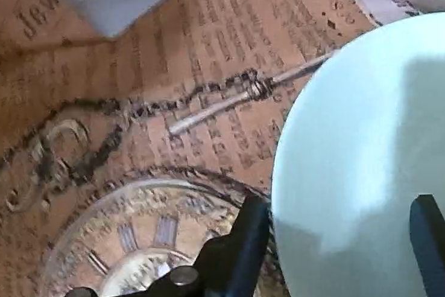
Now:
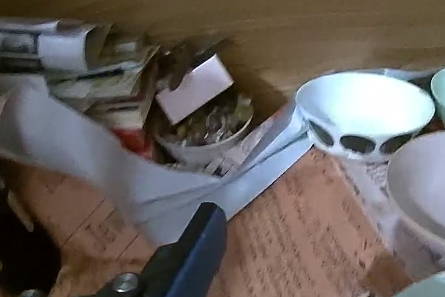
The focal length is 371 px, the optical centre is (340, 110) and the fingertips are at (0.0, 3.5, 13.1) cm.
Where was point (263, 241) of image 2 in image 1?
[214, 7]
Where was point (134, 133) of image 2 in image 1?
out of view
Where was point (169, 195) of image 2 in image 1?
out of view
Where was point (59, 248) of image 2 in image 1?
out of view
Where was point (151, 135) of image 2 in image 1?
out of view
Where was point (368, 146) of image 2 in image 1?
out of view
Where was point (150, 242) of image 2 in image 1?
[88, 23]
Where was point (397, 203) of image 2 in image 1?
out of view
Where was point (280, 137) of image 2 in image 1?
out of view
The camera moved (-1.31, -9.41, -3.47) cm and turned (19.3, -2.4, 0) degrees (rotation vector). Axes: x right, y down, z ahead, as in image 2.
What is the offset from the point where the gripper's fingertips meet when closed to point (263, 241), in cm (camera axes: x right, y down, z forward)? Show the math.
In image 1: (214, 7)
Lens distortion: too large to triangulate
Depth by eye ~ 28.4 cm
Right of the camera ~ -6.2 cm
Down from the camera ~ 10.6 cm
From the fingertips = (right, down, depth) - fingertips = (-6.2, 10.6, 28.4) - (0.0, 3.5, 13.1) = (-6.2, 7.1, 15.3) cm
Between the fingers? no
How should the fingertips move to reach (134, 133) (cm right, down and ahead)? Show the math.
In image 1: out of view, so can't triangulate
Depth by eye ~ 28.4 cm
Right of the camera ~ -17.7 cm
Down from the camera ~ 2.0 cm
From the fingertips = (right, down, depth) - fingertips = (-17.7, 2.0, 28.4) - (0.0, 3.5, 13.1) = (-17.7, -1.5, 15.3) cm
Between the fingers? no
